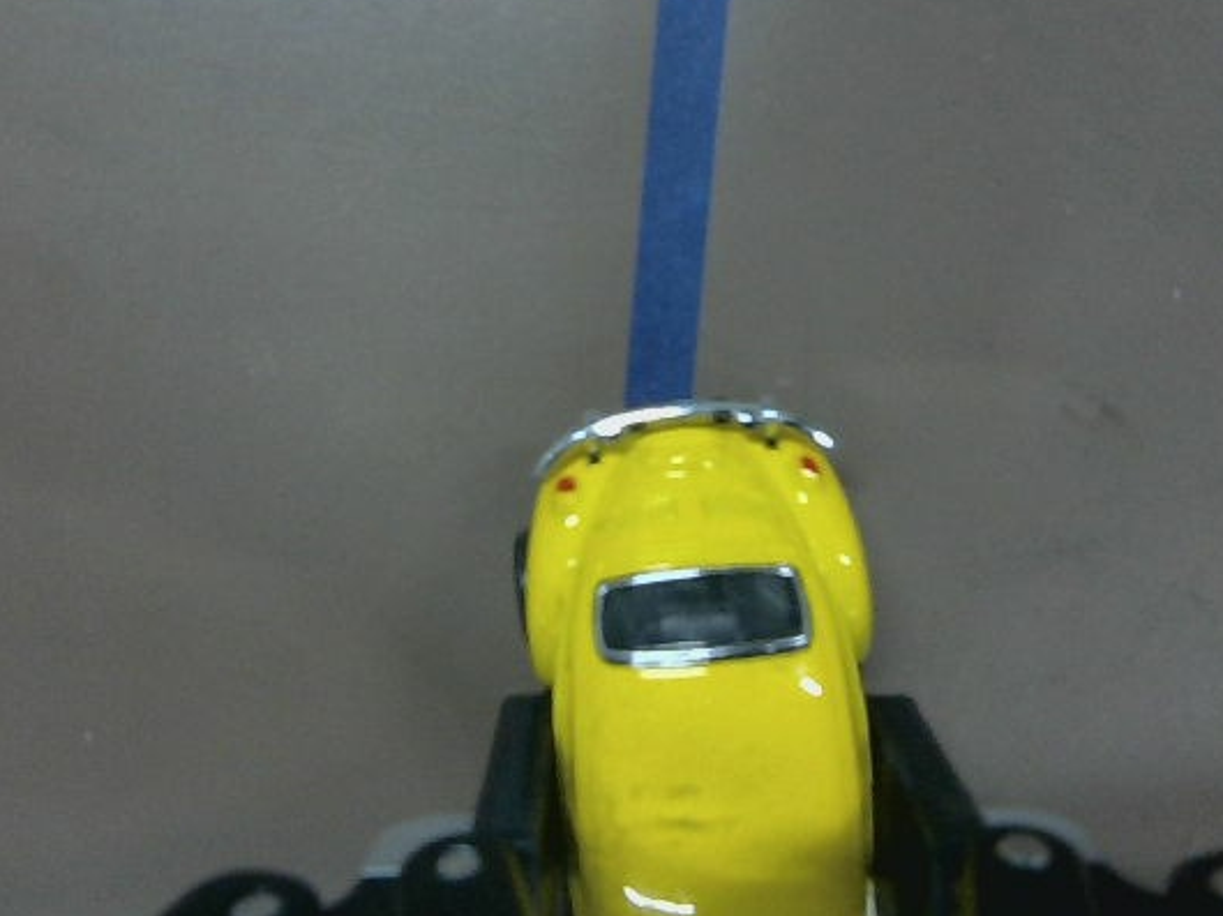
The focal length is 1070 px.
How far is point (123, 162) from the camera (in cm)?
16.4
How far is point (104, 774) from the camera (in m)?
0.17
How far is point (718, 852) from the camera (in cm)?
12.0
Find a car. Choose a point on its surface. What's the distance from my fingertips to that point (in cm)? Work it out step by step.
Where the fingertips would meet: at (706, 758), depth ≈ 16.0 cm
Car: at (693, 573), depth ≈ 13.4 cm
Forward = object depth - fingertip depth = 13.4 - 16.0 = -2.6 cm
Right of the fingertips ≈ -0.4 cm
Down from the fingertips ≈ -3.2 cm
Distance = sqrt(forward^2 + right^2 + down^2) = sqrt((-2.6)^2 + (-0.4)^2 + (-3.2)^2) = 4.1 cm
